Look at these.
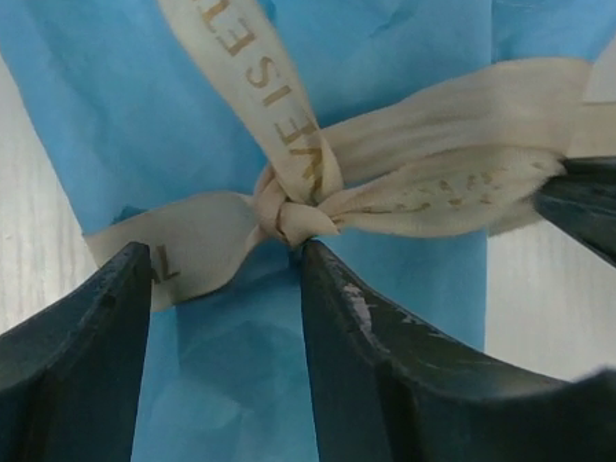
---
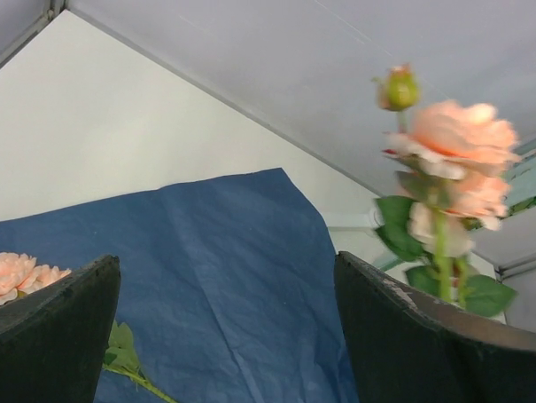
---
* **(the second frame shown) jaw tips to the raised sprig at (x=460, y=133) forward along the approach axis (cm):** 10.2
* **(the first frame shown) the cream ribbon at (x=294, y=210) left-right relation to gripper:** right
